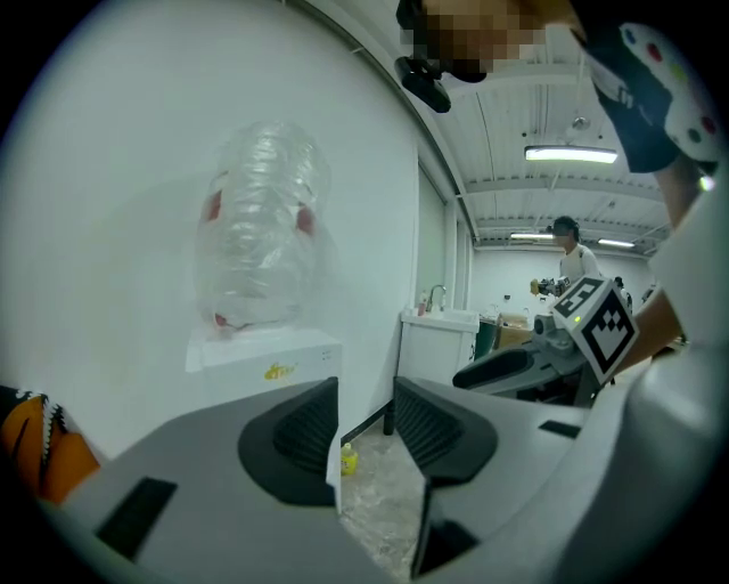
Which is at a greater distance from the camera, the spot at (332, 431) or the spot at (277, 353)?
The spot at (277, 353).
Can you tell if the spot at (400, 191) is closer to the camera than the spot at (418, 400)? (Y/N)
N.
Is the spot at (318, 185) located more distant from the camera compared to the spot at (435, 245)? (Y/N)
N.
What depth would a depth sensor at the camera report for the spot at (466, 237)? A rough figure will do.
Roughly 3533 mm.
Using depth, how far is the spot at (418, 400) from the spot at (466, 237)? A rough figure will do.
Roughly 4384 mm.
